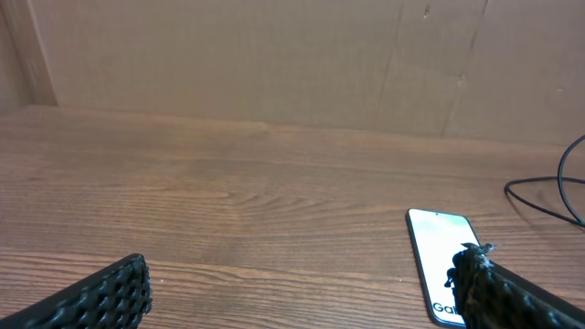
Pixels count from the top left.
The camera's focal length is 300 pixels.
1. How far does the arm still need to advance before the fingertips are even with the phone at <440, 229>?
8.5 in
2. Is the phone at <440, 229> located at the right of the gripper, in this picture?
yes
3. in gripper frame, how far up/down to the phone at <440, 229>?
down 6.1 in
